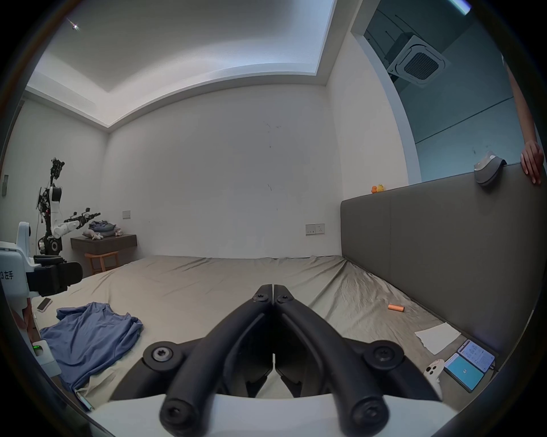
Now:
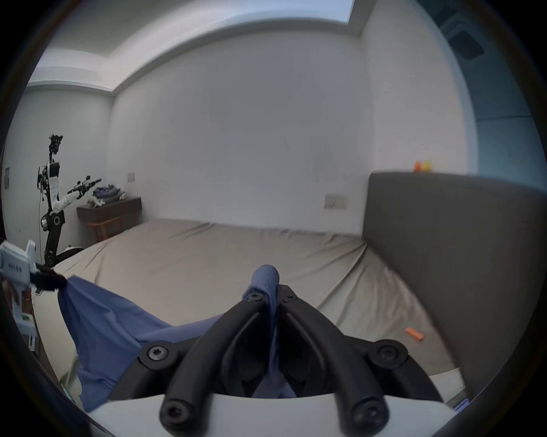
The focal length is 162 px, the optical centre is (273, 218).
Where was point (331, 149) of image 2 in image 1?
[306, 185]
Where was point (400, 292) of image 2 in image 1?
[378, 286]
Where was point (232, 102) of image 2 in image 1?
[221, 150]
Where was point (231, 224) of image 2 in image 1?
[225, 257]
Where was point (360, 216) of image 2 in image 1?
[337, 238]
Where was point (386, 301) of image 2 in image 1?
[367, 293]
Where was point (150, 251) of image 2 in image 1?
[156, 280]
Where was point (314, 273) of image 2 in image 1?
[305, 283]
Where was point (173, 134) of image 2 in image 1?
[169, 177]
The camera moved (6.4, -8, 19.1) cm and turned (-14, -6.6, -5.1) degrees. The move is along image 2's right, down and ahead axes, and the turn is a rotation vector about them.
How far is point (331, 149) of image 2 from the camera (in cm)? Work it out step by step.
In image 1: (306, 185)
Lens distortion: too large to triangulate
Estimated depth ≈ 106.9 cm
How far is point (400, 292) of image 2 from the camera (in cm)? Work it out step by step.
In image 1: (378, 286)
Lens distortion: too large to triangulate
Estimated depth ≈ 50.9 cm
